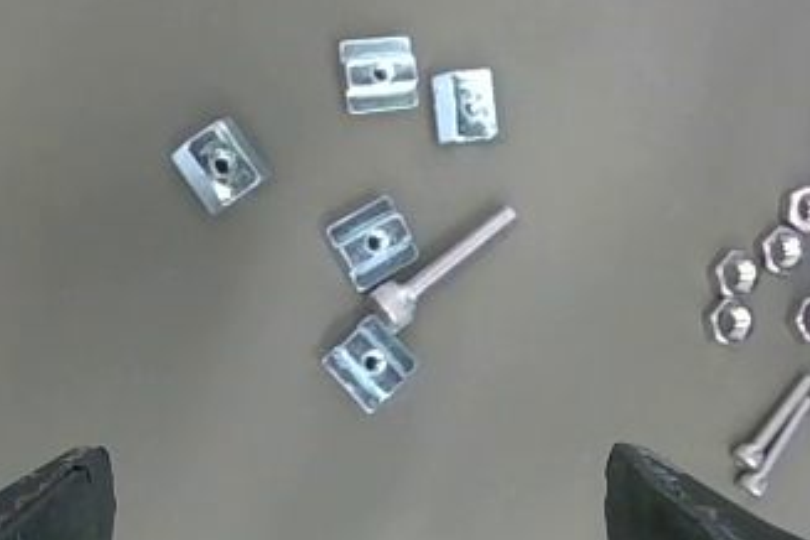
If the hex nuts at 781,248 drifted to the right in the image, would it gain clearance from the longer screw at 439,263?
Yes
Held up as a printed transparency and seen from its printed side, which side of the longer screw at 439,263 would the hex nuts at 781,248 be on, right or left?
Right
